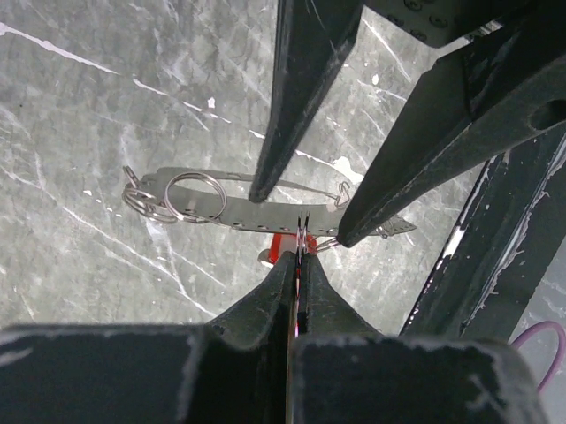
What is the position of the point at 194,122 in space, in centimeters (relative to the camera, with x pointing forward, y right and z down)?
(32.9, -7.4, -7.5)

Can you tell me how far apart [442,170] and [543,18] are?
4.2cm

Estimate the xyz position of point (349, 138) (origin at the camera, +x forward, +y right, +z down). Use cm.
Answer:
(33.9, 6.0, -6.6)

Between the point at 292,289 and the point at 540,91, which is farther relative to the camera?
the point at 292,289

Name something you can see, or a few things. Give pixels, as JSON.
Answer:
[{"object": "keyring", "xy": [171, 200]}, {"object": "flat perforated metal strip", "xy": [235, 215]}]

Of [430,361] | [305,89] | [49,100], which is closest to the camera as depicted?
[430,361]

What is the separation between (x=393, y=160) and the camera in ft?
0.392

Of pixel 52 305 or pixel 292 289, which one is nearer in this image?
pixel 292 289

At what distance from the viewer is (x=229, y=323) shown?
83 mm

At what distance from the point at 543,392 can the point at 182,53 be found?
0.524 meters

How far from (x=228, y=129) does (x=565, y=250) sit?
0.365m

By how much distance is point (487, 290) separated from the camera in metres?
0.379

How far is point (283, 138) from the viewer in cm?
10.9

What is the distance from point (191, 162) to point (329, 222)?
0.698ft

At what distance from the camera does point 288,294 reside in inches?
3.93

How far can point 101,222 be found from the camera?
343 mm

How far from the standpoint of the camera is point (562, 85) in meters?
0.074

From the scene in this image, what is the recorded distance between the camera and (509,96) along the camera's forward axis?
0.080m
